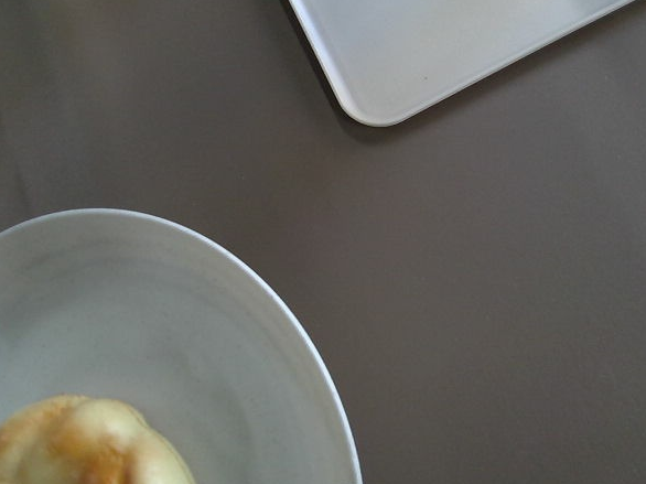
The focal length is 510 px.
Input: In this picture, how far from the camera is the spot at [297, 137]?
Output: 38.7 cm
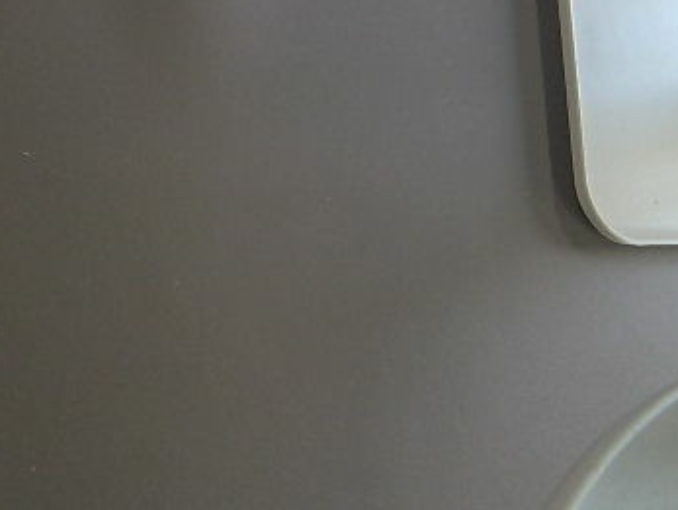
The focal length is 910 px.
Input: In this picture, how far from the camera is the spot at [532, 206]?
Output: 45.7 cm
